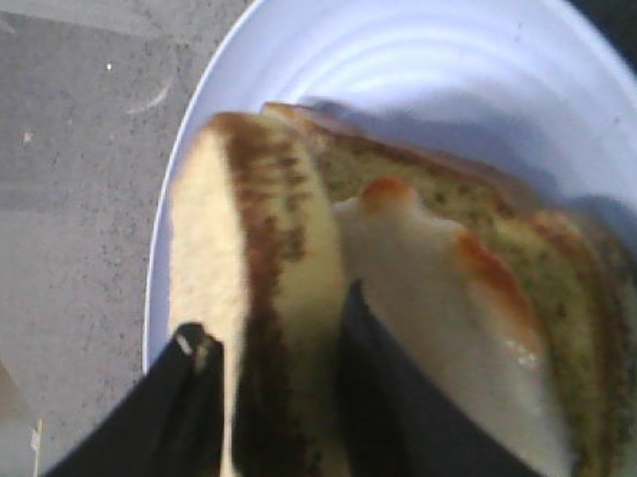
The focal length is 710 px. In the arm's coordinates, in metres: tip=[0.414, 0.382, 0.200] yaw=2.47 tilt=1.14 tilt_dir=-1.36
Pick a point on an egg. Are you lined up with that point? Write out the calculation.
Egg: at (440, 296)
Going straight down, the gripper lands at: (444, 369)
Error right in the picture ≈ 0.000 m
Error up in the picture ≈ 0.014 m
Picture right, in the arm's axes = (cos(yaw), sin(yaw)) = (cos(2.47), sin(2.47)) = (-0.783, 0.622)
Picture up, in the arm's axes = (-sin(yaw), cos(yaw)) = (-0.622, -0.783)
Move = error right × picture right + error up × picture up = 0.000 × (-0.783, 0.622) + 0.014 × (-0.622, -0.783) = (-0.009, -0.011) m
Goal = tip + move = (0.414, 0.382) + (-0.009, -0.011) = (0.405, 0.371) m
Distance to move = √((-0.009)² + (-0.011)²) = 0.014 m
Lined up (within 0.02 m)? 0.014 < 0.02, so yes
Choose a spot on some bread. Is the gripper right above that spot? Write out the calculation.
Bread: at (239, 224)
Going straight down, the gripper lands at: (444, 369)
Error right in the picture ≈ 0.003 m
Error up in the picture ≈ 0.024 m
Picture right, in the arm's axes = (cos(yaw), sin(yaw)) = (cos(2.47), sin(2.47)) = (-0.783, 0.622)
Picture up, in the arm's axes = (-sin(yaw), cos(yaw)) = (-0.622, -0.783)
Move = error right × picture right + error up × picture up = 0.003 × (-0.783, 0.622) + 0.024 × (-0.622, -0.783) = (-0.017, -0.017) m
Goal = tip + move = (0.414, 0.382) + (-0.017, -0.017) = (0.397, 0.365) m
Distance to move = √((-0.017)² + (-0.017)²) = 0.024 m
Lined up (within 0.02 m)? 0.024 ≥ 0.02, so no
